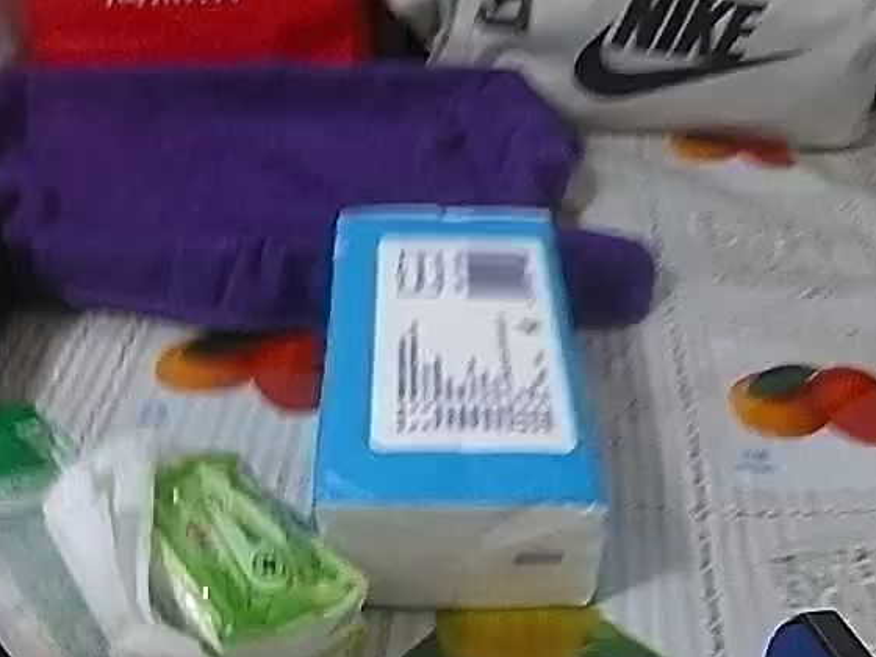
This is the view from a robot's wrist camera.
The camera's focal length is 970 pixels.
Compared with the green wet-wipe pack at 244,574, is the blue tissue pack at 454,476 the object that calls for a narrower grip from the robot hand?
no
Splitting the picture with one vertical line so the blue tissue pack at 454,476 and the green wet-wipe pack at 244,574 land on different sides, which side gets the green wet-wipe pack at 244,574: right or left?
left
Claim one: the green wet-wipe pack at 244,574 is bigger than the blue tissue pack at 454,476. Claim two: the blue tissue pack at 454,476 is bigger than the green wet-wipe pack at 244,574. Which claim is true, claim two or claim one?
claim two
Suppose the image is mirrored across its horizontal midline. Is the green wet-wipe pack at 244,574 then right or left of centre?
left
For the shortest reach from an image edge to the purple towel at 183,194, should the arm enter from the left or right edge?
left
